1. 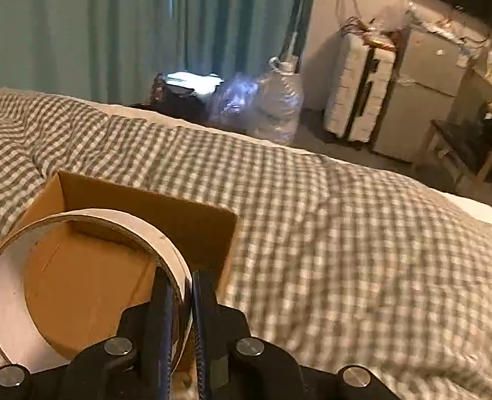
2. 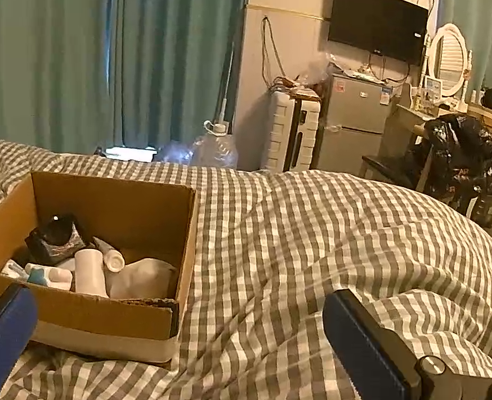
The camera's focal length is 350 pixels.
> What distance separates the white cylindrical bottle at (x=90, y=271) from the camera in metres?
Around 0.335 m
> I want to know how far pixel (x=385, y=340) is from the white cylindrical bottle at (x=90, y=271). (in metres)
Around 0.324 m
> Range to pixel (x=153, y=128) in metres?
Around 2.429 m
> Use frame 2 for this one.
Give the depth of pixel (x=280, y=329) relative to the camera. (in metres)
Around 0.322 m
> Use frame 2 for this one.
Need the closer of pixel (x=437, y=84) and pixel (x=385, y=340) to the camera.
Pixel (x=385, y=340)
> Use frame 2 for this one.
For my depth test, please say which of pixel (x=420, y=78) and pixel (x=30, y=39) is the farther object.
Pixel (x=420, y=78)
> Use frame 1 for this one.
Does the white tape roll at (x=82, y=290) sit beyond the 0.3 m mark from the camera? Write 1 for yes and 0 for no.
1
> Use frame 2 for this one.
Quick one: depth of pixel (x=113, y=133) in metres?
Around 2.380 m
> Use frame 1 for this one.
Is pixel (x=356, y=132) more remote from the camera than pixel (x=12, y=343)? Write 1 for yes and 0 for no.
1
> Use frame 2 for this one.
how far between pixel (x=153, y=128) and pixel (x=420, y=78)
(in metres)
Around 1.991 m
